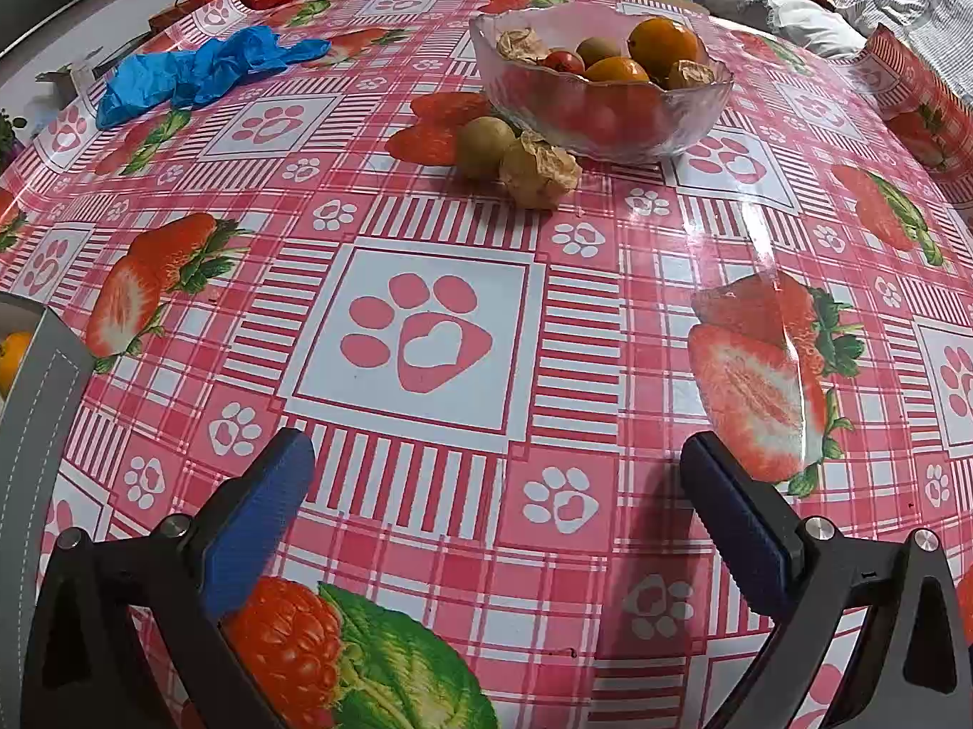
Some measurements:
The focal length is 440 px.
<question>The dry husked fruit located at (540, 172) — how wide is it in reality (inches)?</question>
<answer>1.0</answer>
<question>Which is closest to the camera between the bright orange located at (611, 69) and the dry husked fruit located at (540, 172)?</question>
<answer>dry husked fruit</answer>
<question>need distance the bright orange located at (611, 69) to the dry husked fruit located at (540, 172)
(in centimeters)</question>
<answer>7.8</answer>
